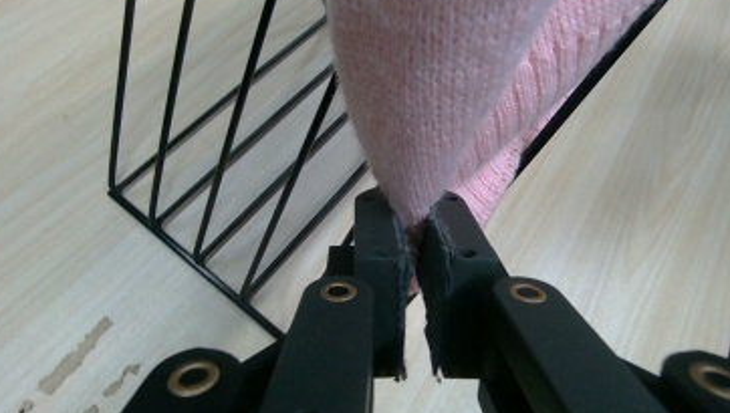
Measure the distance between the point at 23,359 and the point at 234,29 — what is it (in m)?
0.231

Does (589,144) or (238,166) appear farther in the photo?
(589,144)

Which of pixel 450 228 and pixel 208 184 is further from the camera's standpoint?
pixel 208 184

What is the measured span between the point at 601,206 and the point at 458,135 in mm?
245

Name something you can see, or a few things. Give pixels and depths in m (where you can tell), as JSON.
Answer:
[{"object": "pink hat", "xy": [432, 65], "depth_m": 0.075}, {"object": "counter", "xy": [31, 156], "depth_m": 0.244}, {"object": "wire rack", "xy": [212, 166]}]

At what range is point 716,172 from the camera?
0.314 meters

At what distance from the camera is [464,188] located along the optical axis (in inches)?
5.09

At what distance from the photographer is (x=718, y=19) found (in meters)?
0.387

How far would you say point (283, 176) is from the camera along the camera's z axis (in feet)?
0.856

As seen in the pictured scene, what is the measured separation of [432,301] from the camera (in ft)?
0.288

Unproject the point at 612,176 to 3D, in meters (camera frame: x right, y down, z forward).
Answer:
(0.170, -0.021, 0.299)

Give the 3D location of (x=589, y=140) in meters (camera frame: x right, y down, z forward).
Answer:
(0.160, -0.048, 0.309)

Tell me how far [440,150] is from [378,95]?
0.055 feet

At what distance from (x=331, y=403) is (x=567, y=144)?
30.0 cm

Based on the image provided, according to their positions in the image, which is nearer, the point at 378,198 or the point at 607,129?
the point at 378,198

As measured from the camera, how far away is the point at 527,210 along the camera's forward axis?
0.913 ft

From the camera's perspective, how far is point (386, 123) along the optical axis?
84 millimetres

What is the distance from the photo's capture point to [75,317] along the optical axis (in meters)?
0.214
